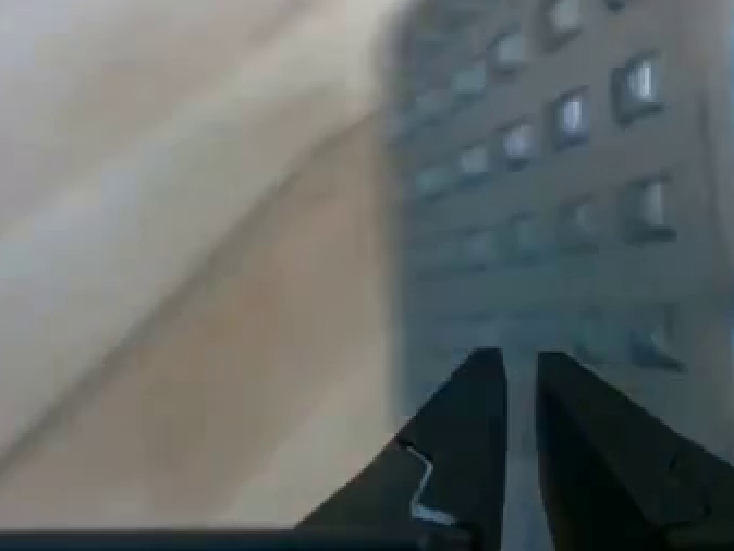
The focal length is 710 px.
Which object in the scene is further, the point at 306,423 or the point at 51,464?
the point at 306,423

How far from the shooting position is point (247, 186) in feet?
0.643

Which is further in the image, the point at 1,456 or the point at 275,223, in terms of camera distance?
the point at 275,223

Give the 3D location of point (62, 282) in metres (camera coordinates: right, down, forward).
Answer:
(-0.070, 0.001, 0.174)

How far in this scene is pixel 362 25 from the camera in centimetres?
21.7

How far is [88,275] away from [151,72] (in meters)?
0.053

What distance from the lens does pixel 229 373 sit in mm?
191

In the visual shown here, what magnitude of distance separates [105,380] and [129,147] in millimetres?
57

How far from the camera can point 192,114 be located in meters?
0.190

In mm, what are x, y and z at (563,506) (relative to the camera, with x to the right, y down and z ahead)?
(23, 28, 83)

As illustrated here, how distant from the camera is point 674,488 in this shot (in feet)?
0.200

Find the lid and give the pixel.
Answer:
[563, 142]

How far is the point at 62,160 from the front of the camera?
0.176m

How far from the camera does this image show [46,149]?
0.174 m

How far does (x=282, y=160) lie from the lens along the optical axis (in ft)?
0.660

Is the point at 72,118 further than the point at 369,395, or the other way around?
the point at 369,395

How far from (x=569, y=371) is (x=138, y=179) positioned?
0.128 meters

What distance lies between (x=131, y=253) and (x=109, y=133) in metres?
0.030
